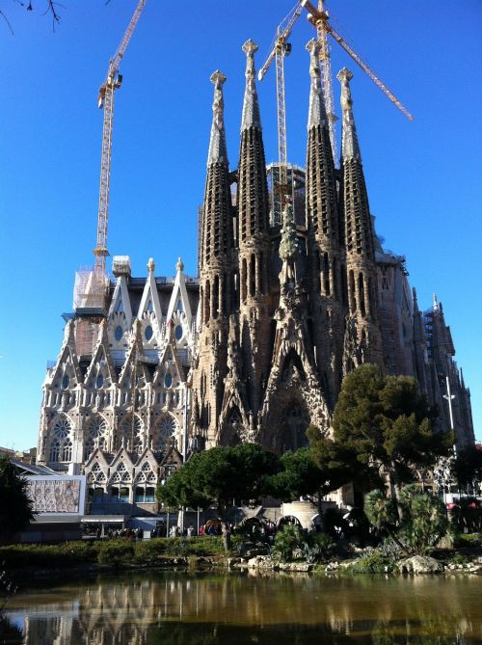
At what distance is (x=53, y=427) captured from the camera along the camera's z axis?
2611 inches

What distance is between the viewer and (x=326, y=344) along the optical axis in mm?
58438

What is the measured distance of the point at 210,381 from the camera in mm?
58625

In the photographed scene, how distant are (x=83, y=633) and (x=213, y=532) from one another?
25295 millimetres

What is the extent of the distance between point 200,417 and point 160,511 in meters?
10.5

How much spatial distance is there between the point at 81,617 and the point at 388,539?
53.2 feet

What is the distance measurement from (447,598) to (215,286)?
150 ft

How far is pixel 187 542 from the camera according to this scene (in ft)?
114

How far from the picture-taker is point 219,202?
212 feet

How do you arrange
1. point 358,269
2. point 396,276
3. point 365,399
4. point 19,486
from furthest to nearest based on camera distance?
point 396,276 > point 358,269 > point 365,399 > point 19,486

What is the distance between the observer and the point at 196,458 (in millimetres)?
37844

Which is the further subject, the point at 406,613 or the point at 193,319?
the point at 193,319

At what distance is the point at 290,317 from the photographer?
5806cm

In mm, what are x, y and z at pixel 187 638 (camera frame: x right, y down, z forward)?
(-1288, 7610, 15141)

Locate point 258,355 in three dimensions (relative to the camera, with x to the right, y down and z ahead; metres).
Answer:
(1.67, 3.06, 58.81)

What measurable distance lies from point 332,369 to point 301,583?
33.9 m

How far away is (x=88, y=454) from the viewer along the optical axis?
65.2 metres

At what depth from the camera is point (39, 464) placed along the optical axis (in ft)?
206

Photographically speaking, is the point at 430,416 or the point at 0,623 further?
the point at 430,416

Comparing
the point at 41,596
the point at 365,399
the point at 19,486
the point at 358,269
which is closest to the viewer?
the point at 41,596

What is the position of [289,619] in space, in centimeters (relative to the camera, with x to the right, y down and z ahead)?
(132, 804, 1703)

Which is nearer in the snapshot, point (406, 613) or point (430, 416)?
point (406, 613)

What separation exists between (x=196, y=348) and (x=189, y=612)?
51631 millimetres
